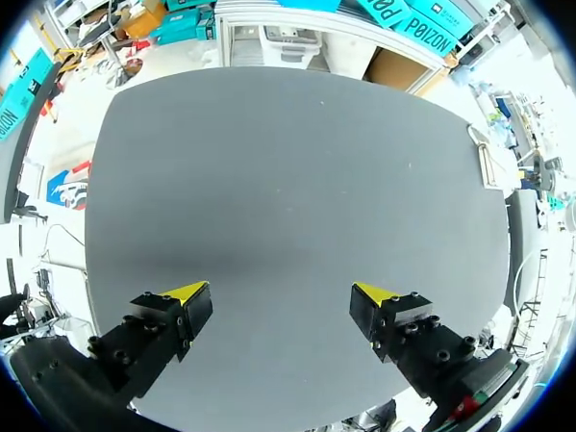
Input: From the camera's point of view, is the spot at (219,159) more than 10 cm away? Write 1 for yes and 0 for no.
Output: 1
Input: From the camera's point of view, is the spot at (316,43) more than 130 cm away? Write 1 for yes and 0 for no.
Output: 0
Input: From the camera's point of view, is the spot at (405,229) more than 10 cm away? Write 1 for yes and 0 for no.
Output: 1
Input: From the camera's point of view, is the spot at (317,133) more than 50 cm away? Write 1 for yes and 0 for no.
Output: 0
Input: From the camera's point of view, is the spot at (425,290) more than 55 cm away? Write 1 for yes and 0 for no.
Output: 0
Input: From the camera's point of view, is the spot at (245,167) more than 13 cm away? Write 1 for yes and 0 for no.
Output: 1
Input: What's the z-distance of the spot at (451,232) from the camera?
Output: 33.2 cm
